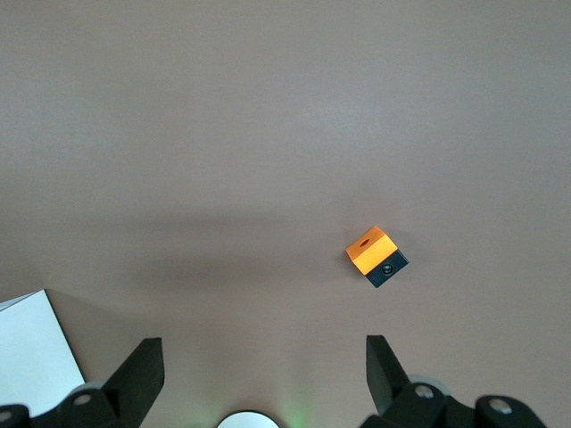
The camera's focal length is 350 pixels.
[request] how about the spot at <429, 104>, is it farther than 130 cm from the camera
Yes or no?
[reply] No.
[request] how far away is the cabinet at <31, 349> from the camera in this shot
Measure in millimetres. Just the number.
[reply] 590
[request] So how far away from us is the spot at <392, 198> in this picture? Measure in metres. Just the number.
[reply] 0.631
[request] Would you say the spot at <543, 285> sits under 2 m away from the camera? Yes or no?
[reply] Yes.
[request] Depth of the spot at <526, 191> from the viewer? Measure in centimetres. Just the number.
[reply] 62.5
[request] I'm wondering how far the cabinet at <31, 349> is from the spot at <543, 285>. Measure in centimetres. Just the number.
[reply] 94.0
